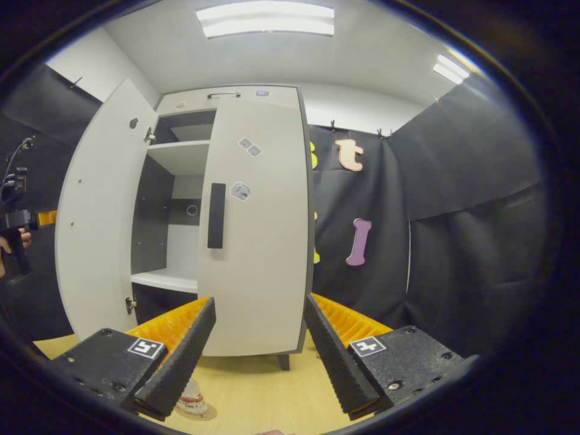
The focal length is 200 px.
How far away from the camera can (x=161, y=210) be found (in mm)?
618

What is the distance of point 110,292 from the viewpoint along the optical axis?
11.58 inches

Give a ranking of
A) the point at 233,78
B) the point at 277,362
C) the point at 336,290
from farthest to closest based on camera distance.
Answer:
the point at 233,78 > the point at 336,290 > the point at 277,362

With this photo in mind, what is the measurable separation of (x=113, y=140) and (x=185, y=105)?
311mm

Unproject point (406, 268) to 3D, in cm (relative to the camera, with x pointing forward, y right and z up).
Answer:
(103.6, 75.8, -34.9)

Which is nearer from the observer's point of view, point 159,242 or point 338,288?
point 159,242

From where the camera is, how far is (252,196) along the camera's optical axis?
17.65 inches

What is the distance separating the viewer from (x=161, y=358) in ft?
0.164

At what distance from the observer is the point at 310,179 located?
1.613 ft

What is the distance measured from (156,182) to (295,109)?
55.5 centimetres

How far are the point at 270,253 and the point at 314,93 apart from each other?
1677mm

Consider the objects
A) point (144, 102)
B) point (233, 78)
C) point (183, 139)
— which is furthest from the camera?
point (233, 78)

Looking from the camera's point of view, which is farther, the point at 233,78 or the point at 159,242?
the point at 233,78

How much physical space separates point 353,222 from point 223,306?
2.879 ft

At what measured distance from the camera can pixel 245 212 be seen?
43.8 cm

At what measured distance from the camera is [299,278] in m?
0.442

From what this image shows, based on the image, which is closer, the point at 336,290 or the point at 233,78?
the point at 336,290

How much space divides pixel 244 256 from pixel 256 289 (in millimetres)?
91

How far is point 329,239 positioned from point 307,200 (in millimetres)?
608

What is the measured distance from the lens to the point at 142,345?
1.99 inches

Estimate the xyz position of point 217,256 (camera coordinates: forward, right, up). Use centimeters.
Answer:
(40.1, -16.0, -9.9)

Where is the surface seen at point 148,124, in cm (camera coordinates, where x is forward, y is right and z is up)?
(42.0, -42.0, 34.0)

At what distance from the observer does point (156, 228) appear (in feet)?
1.912
